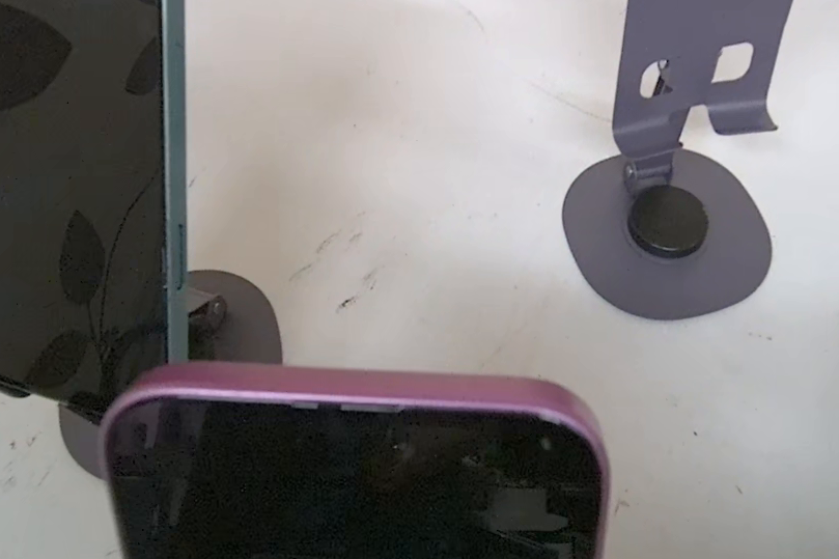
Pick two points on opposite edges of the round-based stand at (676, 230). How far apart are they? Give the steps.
Actual size ~ 8.2 cm
Endpoints: (573, 256), (758, 210)
Size in pixels = sqrt((758 - 573)**2 + (256 - 210)**2) = 191 px
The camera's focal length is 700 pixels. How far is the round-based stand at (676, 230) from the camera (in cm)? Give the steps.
Depth = focal length * actual size / size in pixels = 700 * 8.2 / 191 = 30.1 cm
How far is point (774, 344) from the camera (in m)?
0.27
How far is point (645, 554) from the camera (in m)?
0.23
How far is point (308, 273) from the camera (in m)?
0.29
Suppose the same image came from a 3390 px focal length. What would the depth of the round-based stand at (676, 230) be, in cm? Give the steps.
Depth = focal length * actual size / size in pixels = 3390 * 8.2 / 191 = 145.5 cm
